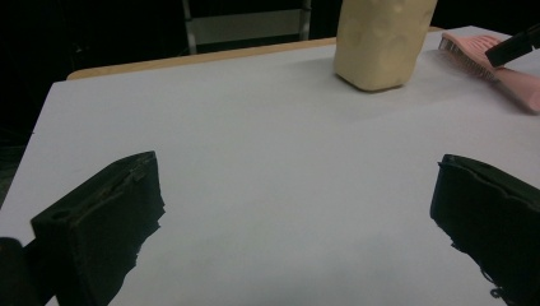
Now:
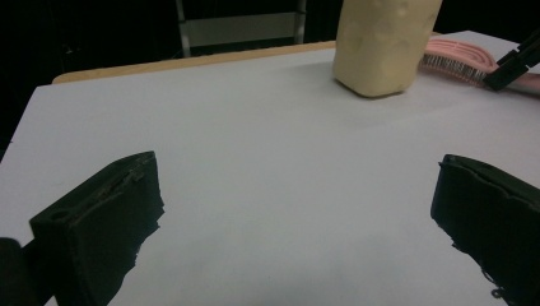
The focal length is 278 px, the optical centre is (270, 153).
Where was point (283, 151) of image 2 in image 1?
[284, 141]
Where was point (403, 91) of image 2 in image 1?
[402, 84]
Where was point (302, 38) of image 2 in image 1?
[307, 35]
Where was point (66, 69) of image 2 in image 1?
[77, 67]
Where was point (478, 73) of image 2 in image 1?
[476, 66]
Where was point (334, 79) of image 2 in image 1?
[335, 74]
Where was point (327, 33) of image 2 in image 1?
[332, 30]
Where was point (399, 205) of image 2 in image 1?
[392, 191]
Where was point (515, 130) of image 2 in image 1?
[509, 122]
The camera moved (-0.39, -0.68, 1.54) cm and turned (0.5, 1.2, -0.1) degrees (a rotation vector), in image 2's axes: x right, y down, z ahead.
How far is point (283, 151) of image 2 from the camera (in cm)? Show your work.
Same point in image 1: (284, 141)
Lens distortion: small
Corrected for the turn = (284, 141) rotated by (-0.5, -1.2, 0.1) degrees = (278, 143)
Disparity in y = 143 − 151 = -8 px, too small to triangulate
Estimated depth ≈ 24.8 cm
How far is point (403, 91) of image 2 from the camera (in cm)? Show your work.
Same point in image 1: (402, 84)
Lens distortion: small
Corrected for the turn = (402, 84) rotated by (-0.5, -1.2, 0.1) degrees = (395, 87)
Disparity in x = 395 − 403 = -8 px, too small to triangulate
Estimated depth ≈ 35.4 cm
